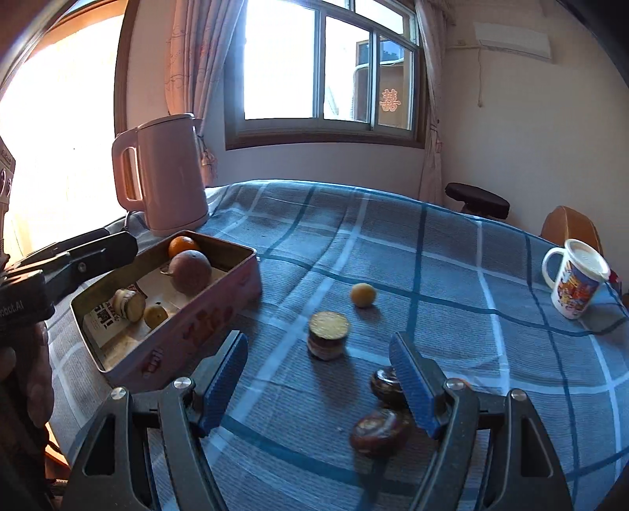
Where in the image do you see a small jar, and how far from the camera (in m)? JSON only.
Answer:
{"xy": [328, 334], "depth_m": 0.183}

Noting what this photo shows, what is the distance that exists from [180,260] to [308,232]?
0.212 meters

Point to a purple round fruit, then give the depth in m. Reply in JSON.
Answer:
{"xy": [191, 271], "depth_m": 0.236}

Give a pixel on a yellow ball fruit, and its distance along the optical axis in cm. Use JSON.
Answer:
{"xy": [363, 295], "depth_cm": 24.6}

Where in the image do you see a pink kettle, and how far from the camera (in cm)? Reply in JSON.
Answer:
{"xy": [161, 181], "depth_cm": 35.6}

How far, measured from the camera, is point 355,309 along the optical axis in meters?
0.250

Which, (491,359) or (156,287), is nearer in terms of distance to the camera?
(491,359)

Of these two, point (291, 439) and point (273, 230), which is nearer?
point (291, 439)

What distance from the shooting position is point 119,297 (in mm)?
197

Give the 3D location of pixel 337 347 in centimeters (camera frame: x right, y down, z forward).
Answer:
(1.6, 6.1, 18.6)

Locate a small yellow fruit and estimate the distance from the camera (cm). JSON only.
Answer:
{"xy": [155, 315], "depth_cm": 19.9}

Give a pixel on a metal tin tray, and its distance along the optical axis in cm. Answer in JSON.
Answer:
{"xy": [220, 299], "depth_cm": 21.2}

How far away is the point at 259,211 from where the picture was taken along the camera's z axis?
0.438m

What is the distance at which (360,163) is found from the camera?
161.2 cm

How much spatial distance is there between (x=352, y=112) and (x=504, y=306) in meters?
1.737

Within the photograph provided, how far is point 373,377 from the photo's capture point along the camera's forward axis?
15.3 centimetres

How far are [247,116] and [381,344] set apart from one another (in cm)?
133.5

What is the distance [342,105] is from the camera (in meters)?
1.405

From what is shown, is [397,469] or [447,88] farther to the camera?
[447,88]

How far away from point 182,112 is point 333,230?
932 mm

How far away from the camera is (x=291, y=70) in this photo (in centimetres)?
106.8

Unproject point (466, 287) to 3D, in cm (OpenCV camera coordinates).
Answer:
(20.0, 2.3, 27.8)

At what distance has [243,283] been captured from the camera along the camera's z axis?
23.8 cm
